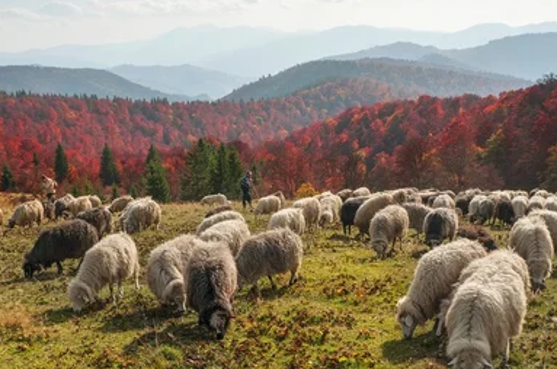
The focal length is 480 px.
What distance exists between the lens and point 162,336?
37.3 feet

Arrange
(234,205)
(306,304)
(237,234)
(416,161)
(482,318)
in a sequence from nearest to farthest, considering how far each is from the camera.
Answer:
(482,318) < (306,304) < (237,234) < (234,205) < (416,161)

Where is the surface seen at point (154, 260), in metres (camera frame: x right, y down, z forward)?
(-3.56, 2.21, 13.57)

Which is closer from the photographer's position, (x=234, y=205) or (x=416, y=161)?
(x=234, y=205)

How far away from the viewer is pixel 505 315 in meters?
9.37

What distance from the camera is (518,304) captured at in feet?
32.0

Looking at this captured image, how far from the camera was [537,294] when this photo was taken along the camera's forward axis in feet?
45.0

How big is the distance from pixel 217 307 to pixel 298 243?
4.63 m

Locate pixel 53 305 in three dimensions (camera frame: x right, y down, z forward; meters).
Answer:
(-6.77, 3.66, 14.08)

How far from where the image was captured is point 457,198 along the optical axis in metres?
33.1

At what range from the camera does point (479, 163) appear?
237 feet

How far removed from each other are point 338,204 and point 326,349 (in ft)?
60.4

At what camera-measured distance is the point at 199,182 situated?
73521 millimetres

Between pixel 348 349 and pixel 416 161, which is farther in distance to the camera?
pixel 416 161

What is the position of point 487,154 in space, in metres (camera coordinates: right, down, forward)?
(32.95, -4.56, 75.25)

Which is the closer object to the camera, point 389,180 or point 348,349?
point 348,349

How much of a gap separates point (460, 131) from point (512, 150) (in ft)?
27.9

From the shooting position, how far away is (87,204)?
32565mm

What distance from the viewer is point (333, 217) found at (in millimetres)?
27801

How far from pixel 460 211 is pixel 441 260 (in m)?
22.1

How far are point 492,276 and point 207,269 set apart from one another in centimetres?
683

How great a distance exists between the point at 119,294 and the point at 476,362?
1065 centimetres

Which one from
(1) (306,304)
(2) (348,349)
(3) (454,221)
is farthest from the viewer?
(3) (454,221)
